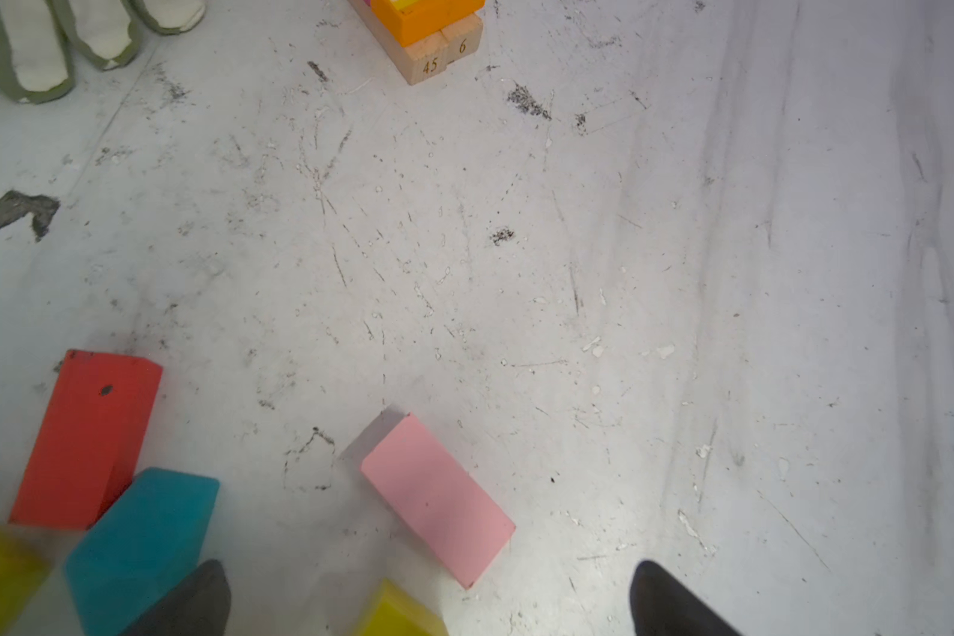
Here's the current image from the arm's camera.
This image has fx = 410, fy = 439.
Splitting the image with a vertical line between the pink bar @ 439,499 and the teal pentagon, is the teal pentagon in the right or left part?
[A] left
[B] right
[A]
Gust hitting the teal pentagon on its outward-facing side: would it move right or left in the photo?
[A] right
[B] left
[A]
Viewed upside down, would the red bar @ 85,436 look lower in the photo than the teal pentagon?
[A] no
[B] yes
[B]
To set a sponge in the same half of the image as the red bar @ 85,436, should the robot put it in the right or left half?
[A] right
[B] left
[B]
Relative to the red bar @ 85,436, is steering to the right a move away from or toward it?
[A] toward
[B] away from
[B]
